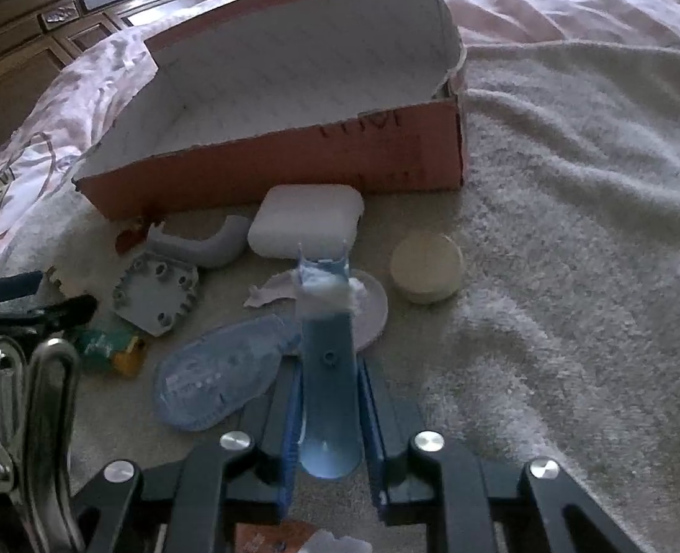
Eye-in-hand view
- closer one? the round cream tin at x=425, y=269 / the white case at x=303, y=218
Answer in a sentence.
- Pretty sure it's the round cream tin.
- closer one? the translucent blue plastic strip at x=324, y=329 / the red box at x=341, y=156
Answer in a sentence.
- Pretty sure it's the translucent blue plastic strip.
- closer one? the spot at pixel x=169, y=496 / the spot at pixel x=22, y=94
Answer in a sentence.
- Pretty sure it's the spot at pixel x=169, y=496.
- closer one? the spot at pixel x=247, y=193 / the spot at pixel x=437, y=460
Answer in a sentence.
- Pretty sure it's the spot at pixel x=437, y=460.
